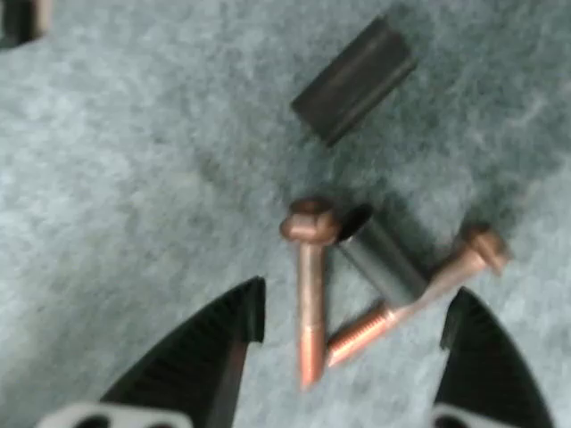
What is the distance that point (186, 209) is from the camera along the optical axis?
0.138 m

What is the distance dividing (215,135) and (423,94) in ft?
0.224

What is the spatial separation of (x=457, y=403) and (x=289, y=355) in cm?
8.7

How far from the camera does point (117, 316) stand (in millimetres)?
149

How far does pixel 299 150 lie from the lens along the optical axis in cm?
13.3

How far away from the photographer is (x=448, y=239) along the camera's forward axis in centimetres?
14.7

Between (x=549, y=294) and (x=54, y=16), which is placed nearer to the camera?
(x=54, y=16)

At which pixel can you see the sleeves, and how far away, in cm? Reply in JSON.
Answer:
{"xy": [353, 80], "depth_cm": 11.6}

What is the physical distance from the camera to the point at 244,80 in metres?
0.126

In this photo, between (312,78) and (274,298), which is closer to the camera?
(312,78)

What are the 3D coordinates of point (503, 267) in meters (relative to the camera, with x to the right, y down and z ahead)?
(0.078, 0.020, 0.152)

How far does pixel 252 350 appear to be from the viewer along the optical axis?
0.515 ft

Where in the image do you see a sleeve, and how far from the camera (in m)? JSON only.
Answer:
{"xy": [384, 259], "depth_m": 0.134}

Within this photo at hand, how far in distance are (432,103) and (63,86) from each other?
115mm

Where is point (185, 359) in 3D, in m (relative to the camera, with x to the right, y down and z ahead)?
(-0.025, 0.032, 0.090)

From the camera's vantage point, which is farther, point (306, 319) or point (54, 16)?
point (306, 319)

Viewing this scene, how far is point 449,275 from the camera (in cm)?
14.3

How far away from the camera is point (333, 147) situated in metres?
0.134

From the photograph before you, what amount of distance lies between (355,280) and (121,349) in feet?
0.304
